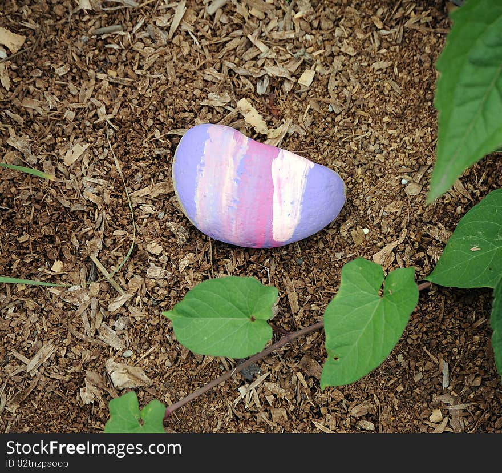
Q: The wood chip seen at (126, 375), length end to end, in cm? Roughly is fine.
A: 3 centimetres
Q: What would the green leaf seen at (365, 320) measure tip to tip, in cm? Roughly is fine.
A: 6 centimetres
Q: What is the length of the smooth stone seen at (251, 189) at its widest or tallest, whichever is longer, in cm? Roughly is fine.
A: 9 centimetres
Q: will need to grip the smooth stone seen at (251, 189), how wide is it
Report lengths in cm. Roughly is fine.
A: 5 centimetres
